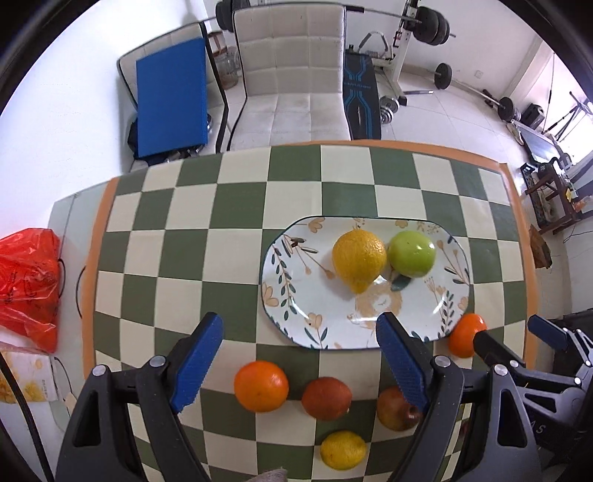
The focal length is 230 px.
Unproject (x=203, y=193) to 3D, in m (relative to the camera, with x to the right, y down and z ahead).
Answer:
(-0.146, -0.090, 0.321)

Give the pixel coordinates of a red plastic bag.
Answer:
(28, 286)

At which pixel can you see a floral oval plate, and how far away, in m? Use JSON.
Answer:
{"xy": [304, 297], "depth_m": 0.269}

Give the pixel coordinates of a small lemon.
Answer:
(343, 449)

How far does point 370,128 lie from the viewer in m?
1.09

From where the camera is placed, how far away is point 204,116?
25.39 inches

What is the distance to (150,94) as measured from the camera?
0.55 meters

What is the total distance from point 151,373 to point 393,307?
26.4cm

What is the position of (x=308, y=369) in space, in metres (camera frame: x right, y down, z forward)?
(0.013, 0.145, 0.254)

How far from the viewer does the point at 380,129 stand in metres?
1.09

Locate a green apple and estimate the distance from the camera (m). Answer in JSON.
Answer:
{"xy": [411, 253], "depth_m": 0.233}

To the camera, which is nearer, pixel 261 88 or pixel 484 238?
pixel 484 238

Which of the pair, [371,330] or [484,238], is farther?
[484,238]

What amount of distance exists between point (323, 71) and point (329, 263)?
80.8cm

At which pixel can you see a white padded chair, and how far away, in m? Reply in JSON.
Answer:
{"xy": [293, 74], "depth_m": 0.688}

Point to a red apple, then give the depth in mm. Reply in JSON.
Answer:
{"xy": [395, 408], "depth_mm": 191}

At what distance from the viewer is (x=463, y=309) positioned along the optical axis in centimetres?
23.4

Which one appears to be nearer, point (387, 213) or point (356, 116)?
point (387, 213)

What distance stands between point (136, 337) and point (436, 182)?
1.766 feet

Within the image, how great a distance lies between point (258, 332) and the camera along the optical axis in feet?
0.88

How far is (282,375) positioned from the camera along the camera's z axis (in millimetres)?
228

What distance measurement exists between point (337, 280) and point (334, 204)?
106 millimetres

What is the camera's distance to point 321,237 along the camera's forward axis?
11.12 inches
